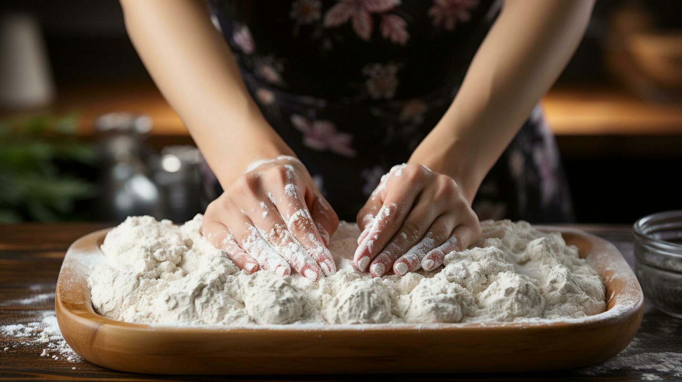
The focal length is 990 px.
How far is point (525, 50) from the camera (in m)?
0.978
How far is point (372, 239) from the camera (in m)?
0.834
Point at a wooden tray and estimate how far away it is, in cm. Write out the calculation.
Pixel: (354, 337)
Endpoints: (63, 333), (636, 329)
Size in pixels = √((636 - 63)² + (333 - 329)²) = 573 px
Physical size ≈ 42.5 cm
Depth = focal length · physical size / size in pixels = 990 · 42.5 / 573 = 73.4 cm
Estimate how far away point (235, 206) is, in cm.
86.9
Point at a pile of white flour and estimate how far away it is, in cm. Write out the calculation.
Pixel: (342, 297)
Endpoints: (88, 281), (603, 289)
Size in pixels = √((603 - 88)² + (289 - 281)²) = 515 px
Physical size ≈ 41.4 cm
Depth = focal length · physical size / size in pixels = 990 · 41.4 / 515 = 79.6 cm
